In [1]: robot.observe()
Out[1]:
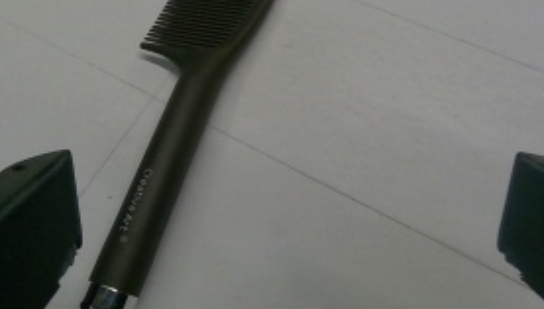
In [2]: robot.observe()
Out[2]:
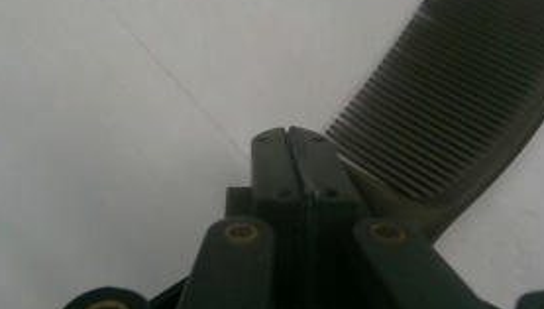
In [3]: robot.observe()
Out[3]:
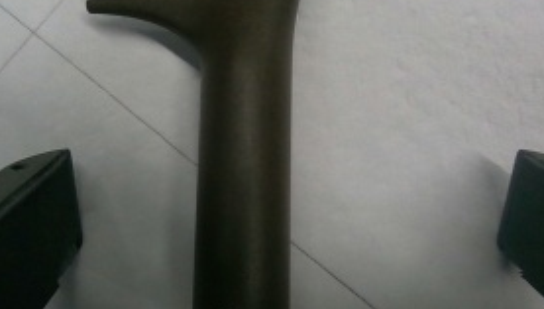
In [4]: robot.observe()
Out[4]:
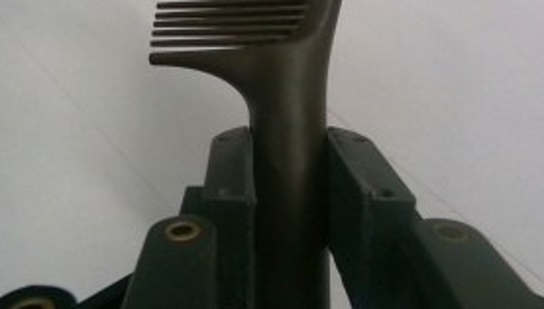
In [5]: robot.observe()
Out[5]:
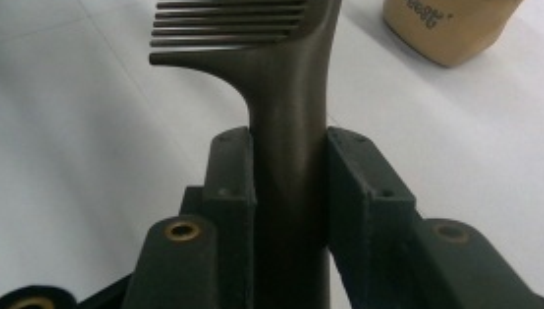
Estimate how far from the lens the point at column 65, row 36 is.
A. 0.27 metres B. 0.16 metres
A
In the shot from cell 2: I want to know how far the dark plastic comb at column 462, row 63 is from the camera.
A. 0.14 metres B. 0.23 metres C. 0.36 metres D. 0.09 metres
A
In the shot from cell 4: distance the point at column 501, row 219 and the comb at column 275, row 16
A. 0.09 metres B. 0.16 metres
B
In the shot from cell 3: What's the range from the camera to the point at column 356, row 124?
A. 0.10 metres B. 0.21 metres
A
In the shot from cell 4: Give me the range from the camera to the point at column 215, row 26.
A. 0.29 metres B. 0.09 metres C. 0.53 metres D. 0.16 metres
B
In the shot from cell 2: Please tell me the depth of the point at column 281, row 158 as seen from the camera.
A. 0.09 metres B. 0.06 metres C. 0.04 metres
A
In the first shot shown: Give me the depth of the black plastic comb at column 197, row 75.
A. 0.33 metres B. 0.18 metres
B
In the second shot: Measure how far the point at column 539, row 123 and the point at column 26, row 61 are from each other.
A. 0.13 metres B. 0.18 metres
B
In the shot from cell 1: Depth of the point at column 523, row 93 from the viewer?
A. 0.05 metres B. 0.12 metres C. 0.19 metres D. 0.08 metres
C
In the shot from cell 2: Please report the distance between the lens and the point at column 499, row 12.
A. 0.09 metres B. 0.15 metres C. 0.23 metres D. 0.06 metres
B
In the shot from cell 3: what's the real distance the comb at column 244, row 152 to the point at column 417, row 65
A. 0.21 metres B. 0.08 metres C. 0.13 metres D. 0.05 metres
D
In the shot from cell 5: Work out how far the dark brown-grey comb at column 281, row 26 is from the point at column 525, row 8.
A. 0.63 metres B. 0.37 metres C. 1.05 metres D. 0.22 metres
B
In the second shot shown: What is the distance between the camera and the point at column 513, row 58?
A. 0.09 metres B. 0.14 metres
B
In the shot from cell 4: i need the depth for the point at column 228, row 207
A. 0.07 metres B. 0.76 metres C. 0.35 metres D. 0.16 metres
A
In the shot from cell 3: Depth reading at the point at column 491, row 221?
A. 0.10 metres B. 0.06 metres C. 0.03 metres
A
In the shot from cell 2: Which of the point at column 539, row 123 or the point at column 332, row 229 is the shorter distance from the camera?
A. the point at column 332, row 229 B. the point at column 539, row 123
A
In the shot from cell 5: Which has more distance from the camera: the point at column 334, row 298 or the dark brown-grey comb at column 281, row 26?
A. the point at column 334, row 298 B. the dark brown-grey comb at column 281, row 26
A
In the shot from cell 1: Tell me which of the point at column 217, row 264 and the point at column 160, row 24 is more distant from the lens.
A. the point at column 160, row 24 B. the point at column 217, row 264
A
